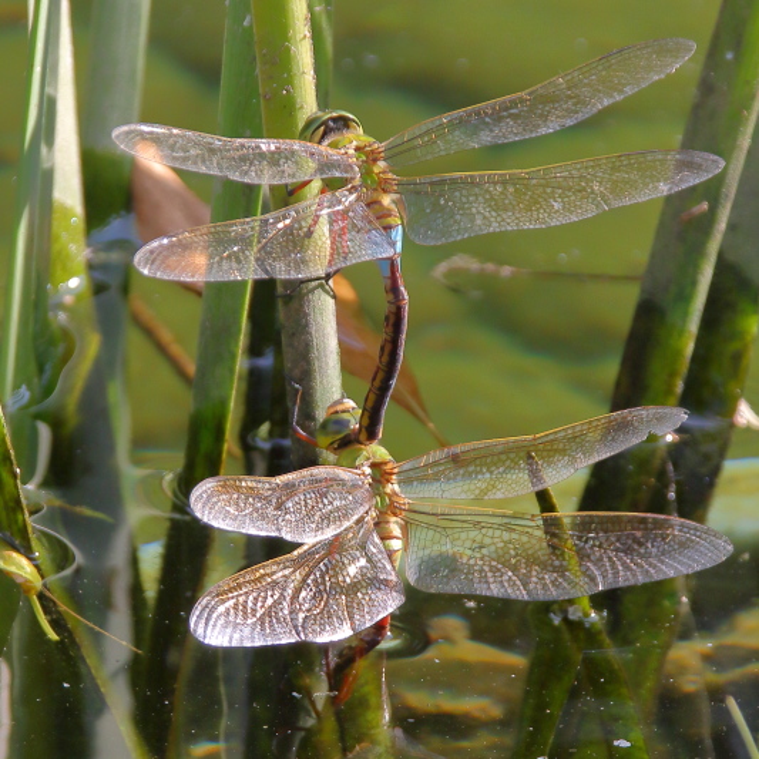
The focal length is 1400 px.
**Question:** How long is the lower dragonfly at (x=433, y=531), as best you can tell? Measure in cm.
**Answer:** 9.2

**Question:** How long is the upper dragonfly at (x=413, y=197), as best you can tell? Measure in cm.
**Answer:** 10.4

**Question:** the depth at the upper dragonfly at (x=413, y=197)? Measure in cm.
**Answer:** 25.8

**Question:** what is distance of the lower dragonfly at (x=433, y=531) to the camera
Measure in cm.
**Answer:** 25.3

